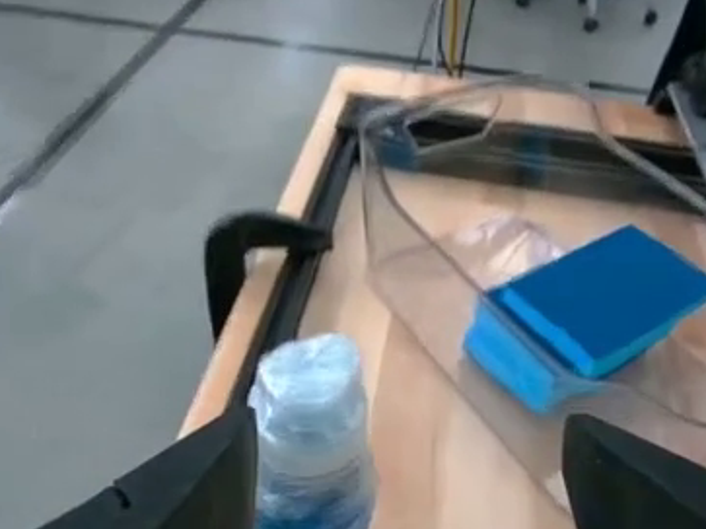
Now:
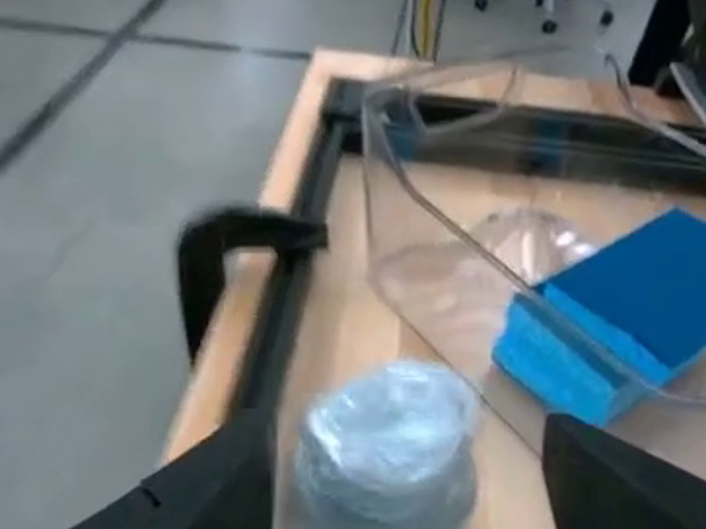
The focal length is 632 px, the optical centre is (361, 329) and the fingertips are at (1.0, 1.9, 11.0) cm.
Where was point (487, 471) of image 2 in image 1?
[447, 443]
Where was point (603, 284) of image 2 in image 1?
[554, 290]
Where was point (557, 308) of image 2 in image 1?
[507, 308]
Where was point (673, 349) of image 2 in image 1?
[601, 346]
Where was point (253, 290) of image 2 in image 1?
[267, 285]
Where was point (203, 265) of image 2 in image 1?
[227, 260]
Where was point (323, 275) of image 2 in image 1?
[329, 272]
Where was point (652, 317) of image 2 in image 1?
[590, 319]
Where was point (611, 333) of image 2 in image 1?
[553, 331]
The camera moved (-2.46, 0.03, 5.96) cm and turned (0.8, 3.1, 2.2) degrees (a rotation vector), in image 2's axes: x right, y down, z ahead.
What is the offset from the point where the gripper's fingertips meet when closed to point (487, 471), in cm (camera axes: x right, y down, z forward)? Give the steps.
Match in image 1: (447, 443)
Lens distortion: small
Corrected for the turn = (447, 443) rotated by (-0.8, -3.1, -2.2) degrees = (417, 449)
Shift in x = 417 - 487 = -70 px
Pixels from centre = 417 - 361 = 56 px
Depth = (focal length × move right - pixels from centre × move ahead) / shift = (632 × (-2.46) - 56 × 5.96) / (-70) = (-1554.72 - 333.76) / (-70) = -1888.48 / (-70) = 27.0 cm
Right of the camera = (x - centre x) × depth / focal length = (487 - 361) × 27.0 / 632 = 5.4 cm
Down from the camera = (y - centre y) × depth / focal length = (471 - 329) × 27.0 / 632 = 6.1 cm
From the fingertips = (right, down, depth) - fingertips = (5.4, 6.1, 27.0) - (1.0, 1.9, 11.0) = (4.4, 4.2, 16.0) cm
If I closed now, would that point be between the fingertips? no
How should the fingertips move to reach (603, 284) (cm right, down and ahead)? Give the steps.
Match in image 1: (554, 290)
Lens distortion: small
Corrected for the turn = (554, 290) rotated by (-0.8, -3.1, -2.2) degrees = (516, 293)
Shift in x = 516 - 603 = -87 px
Pixels from centre = 516 - 361 = 155 px
Depth = (focal length × move right - pixels from centre × move ahead) / shift = (632 × (-2.46) - 155 × 5.96) / (-87) = (-1554.72 - 923.8) / (-87) = -2478.52 / (-87) = 28.5 cm
Right of the camera = (x - centre x) × depth / focal length = (603 - 361) × 28.5 / 632 = 10.9 cm
Down from the camera = (y - centre y) × depth / focal length = (284 - 329) × 28.5 / 632 = -2.0 cm
From the fingertips = (right, down, depth) - fingertips = (10.9, -2.0, 28.5) - (1.0, 1.9, 11.0) = (9.9, -3.9, 17.5) cm
If I closed now, would that point be between the fingertips? no
